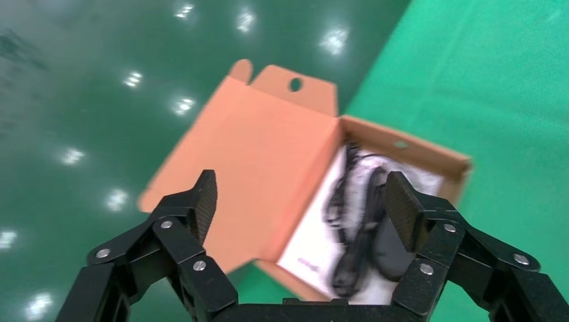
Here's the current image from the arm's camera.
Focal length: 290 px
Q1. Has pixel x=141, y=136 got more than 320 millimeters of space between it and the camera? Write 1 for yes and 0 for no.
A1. 1

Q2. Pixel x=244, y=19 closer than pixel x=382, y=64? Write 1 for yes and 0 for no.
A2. 0

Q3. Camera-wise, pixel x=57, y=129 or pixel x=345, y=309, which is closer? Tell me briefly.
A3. It's pixel x=345, y=309.

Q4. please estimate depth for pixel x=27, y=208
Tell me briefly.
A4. Roughly 607 millimeters.

